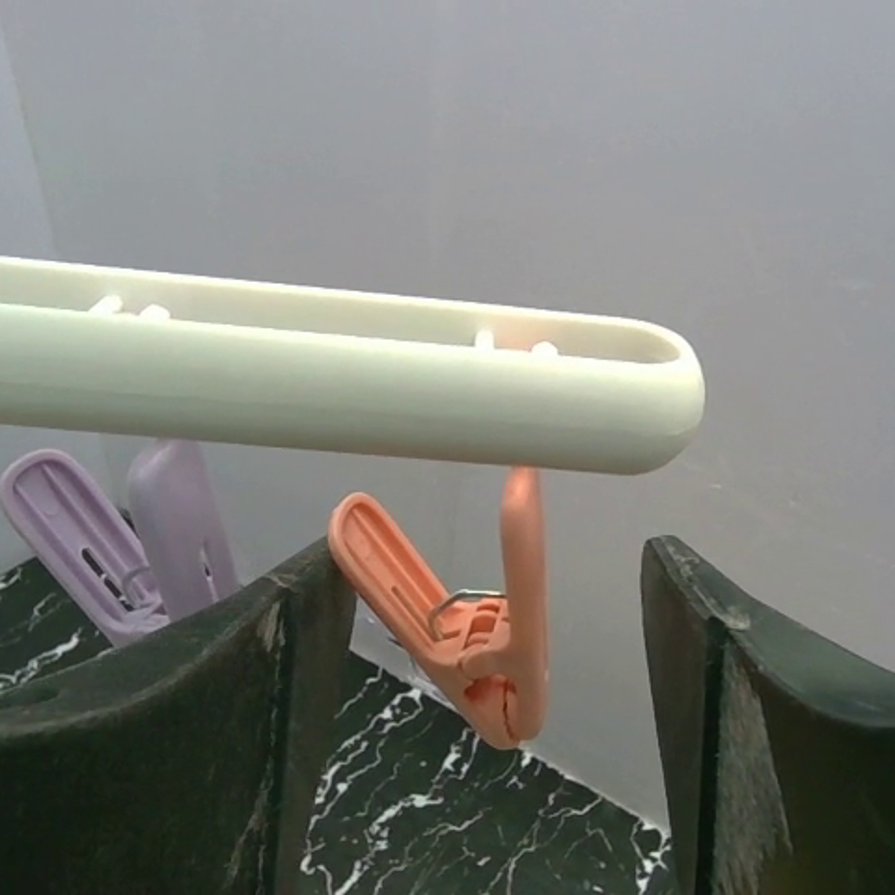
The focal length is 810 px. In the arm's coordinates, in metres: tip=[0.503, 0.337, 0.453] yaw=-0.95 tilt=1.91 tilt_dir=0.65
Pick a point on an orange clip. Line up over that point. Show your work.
Orange clip: pixel (472, 634)
Going straight down, the gripper lands at: (494, 551)
Offset right in the picture ≈ -0.003 m
Offset up in the picture ≈ -0.013 m
Picture right, in the arm's axes = (cos(yaw), sin(yaw)) = (cos(-0.95), sin(-0.95)) = (0.582, -0.813)
Picture up, in the arm's axes = (-sin(yaw), cos(yaw)) = (0.813, 0.582)
Move = offset right × picture right + offset up × picture up = -0.003 × (0.582, -0.813) + (-0.013) × (0.813, 0.582) = (-0.012, -0.005) m
New position = tip + move = (0.503, 0.337) + (-0.012, -0.005) = (0.491, 0.332) m
Distance to move = √((-0.012)² + (-0.005)²) = 0.013 m
Already lined up (within 0.02 m)? 0.013 < 0.02, so yes
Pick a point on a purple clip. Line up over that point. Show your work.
Purple clip: pixel (181, 530)
Going straight down, the gripper lands at: (494, 551)
Offset right in the picture ≈ -0.049 m
Offset up in the picture ≈ -0.015 m, after correcting for the viewing angle (in raw pixels, the point is above the landing spot)
Picture right, in the arm's axes = (cos(yaw), sin(yaw)) = (cos(-0.95), sin(-0.95)) = (0.582, -0.813)
Picture up, in the arm's axes = (-sin(yaw), cos(yaw)) = (0.813, 0.582)
Move = offset right × picture right + offset up × picture up = -0.049 × (0.582, -0.813) + (-0.015) × (0.813, 0.582) = (-0.041, 0.031) m
New position = tip + move = (0.503, 0.337) + (-0.041, 0.031) = (0.462, 0.368) m
Distance to move = √((-0.041)² + 0.031²) = 0.051 m
Already lined up (within 0.02 m)? 0.051 ≥ 0.02, so no
